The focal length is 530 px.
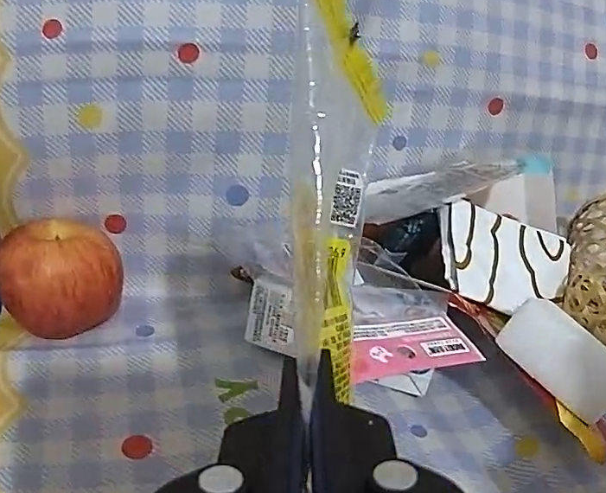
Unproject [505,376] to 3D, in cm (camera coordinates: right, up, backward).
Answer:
(12.3, -7.9, -30.1)

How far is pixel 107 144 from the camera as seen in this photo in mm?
308

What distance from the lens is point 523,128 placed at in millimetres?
418

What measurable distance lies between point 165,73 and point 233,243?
4.99 inches

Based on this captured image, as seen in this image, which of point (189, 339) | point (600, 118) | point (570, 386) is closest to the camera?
point (570, 386)

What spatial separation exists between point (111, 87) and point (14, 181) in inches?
3.43

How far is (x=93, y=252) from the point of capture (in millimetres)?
298

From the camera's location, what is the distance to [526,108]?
0.41 meters

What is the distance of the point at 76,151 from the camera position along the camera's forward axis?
304 millimetres

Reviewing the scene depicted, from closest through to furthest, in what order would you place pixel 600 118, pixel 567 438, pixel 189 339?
pixel 567 438
pixel 189 339
pixel 600 118

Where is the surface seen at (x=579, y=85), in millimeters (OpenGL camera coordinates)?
(250, 145, -419)

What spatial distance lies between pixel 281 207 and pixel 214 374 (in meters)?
0.13

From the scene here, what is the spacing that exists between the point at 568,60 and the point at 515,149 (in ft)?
0.32

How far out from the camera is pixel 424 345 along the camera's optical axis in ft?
0.80

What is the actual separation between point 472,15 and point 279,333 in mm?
274

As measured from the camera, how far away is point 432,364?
9.01 inches

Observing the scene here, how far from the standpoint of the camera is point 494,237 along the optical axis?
33.8 centimetres

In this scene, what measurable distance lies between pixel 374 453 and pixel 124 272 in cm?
30.3

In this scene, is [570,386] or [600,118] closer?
[570,386]

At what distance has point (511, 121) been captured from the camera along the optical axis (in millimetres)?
411

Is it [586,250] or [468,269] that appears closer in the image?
[468,269]

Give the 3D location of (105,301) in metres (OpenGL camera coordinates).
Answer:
(-0.119, -0.033, -0.303)

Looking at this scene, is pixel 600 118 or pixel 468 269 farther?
pixel 600 118
